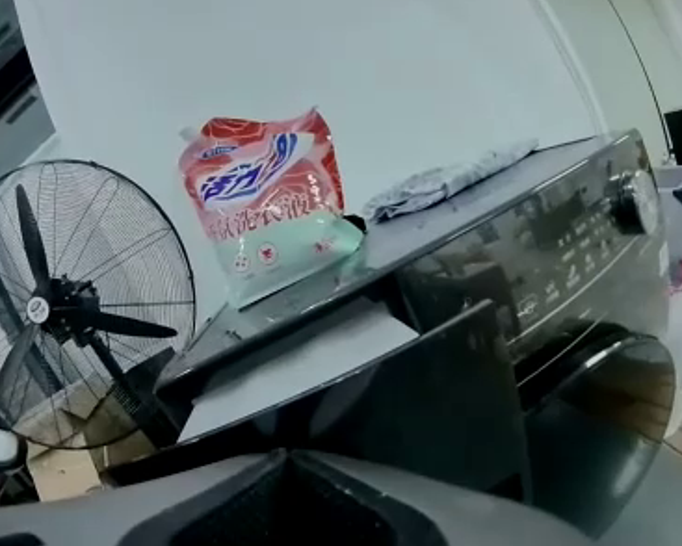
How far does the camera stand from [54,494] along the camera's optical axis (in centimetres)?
48.7

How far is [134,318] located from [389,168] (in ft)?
3.018

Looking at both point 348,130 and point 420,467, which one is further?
point 348,130

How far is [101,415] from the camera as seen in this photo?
74.2 centimetres

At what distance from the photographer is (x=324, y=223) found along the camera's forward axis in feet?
0.979

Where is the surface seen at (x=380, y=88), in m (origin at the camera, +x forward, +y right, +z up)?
(0.948, 0.153, 0.658)

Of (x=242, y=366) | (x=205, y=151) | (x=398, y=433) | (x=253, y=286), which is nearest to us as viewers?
(x=398, y=433)

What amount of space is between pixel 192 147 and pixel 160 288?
447 mm

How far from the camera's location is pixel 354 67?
0.919 metres

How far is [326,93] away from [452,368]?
1028mm

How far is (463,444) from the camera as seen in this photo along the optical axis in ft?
0.375

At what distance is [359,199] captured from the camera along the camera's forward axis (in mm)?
971

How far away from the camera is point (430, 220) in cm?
27.4

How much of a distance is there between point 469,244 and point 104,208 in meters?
0.803

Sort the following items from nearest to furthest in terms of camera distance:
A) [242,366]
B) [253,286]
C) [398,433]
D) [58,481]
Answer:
[398,433] → [242,366] → [253,286] → [58,481]

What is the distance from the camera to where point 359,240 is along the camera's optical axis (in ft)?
1.092

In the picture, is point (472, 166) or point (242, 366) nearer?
point (242, 366)

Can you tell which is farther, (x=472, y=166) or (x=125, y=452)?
(x=125, y=452)

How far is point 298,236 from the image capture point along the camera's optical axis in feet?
0.948

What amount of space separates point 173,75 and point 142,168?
0.341 meters

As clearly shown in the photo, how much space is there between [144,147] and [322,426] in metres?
1.039

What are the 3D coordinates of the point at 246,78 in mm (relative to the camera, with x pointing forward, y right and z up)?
(834, -288, 661)

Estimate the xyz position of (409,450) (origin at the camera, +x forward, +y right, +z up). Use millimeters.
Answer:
(110, 33, -77)
